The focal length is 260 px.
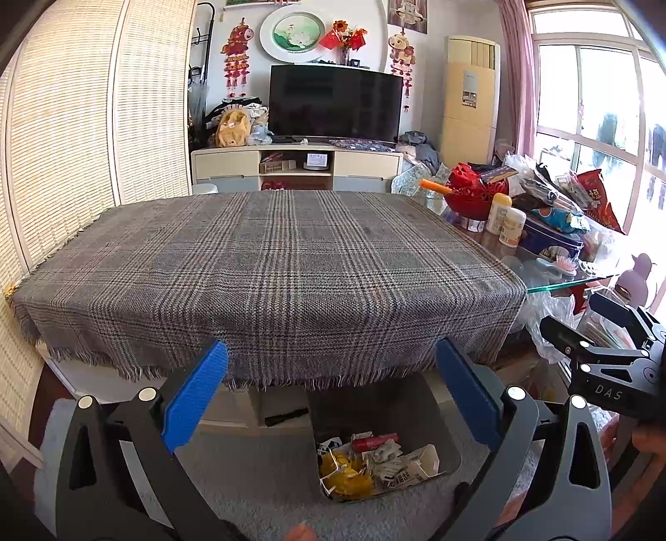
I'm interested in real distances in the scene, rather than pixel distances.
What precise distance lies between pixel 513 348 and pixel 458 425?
0.267m

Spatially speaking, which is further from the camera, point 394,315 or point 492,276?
point 492,276

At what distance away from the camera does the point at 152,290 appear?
270 millimetres

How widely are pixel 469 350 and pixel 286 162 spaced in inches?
66.70

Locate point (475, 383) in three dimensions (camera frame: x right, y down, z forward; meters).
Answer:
(0.050, 0.040, 0.073)

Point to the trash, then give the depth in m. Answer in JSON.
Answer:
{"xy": [375, 464], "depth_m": 0.361}

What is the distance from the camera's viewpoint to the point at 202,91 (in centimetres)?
151.8

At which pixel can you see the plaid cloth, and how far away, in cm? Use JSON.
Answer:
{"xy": [267, 266], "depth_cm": 34.2}

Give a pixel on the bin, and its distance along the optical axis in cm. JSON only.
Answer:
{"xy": [452, 460], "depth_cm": 24.6}

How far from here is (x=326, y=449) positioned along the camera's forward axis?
421mm

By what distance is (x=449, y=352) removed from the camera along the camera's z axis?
0.095 m

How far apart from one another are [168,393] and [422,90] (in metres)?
2.561

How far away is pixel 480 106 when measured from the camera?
4.836 ft

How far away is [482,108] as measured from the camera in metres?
1.472

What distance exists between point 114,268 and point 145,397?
385mm

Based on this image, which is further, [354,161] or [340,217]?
[354,161]

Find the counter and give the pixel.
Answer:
[584, 278]

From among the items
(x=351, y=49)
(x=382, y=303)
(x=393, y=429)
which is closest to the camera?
(x=382, y=303)

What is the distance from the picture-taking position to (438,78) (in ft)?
5.693

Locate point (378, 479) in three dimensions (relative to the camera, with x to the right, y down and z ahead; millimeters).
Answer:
(80, 376, 336)

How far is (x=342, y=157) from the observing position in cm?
159.0
